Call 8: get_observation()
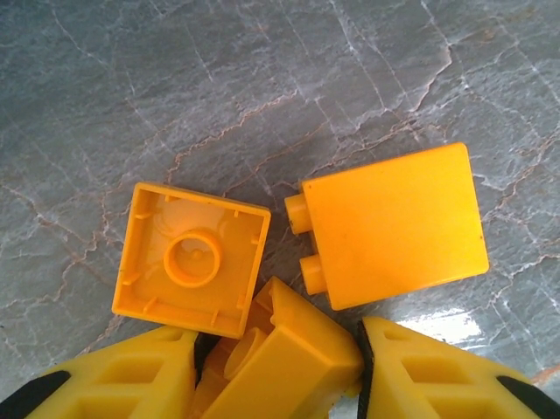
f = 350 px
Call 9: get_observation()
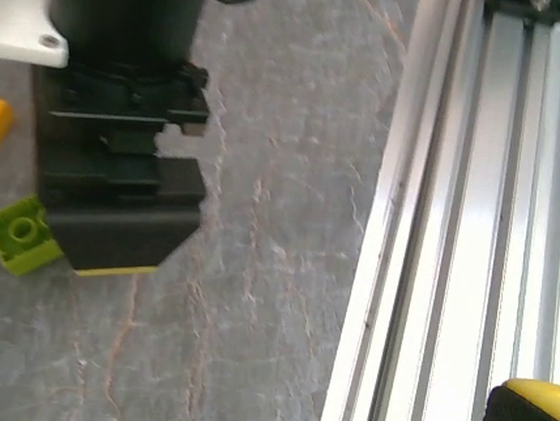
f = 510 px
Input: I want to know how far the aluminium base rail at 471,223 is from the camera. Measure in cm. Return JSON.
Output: {"result_cm": 31.6}
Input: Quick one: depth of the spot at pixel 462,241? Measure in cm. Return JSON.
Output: {"result_cm": 31.1}
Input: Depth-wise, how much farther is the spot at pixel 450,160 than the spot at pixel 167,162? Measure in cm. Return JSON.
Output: {"result_cm": 13.4}
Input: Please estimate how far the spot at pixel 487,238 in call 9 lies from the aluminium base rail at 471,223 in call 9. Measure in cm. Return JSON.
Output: {"result_cm": 1.2}
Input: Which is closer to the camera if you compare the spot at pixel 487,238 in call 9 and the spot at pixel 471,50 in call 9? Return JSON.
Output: {"result": "spot at pixel 487,238 in call 9"}
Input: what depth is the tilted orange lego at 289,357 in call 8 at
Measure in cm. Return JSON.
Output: {"result_cm": 6.4}
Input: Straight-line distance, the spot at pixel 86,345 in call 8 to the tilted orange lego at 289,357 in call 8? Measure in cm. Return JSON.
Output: {"result_cm": 6.5}
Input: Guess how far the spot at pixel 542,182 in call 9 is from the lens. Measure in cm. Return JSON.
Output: {"result_cm": 33.4}
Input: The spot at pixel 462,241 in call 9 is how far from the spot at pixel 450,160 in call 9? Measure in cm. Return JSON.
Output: {"result_cm": 5.5}
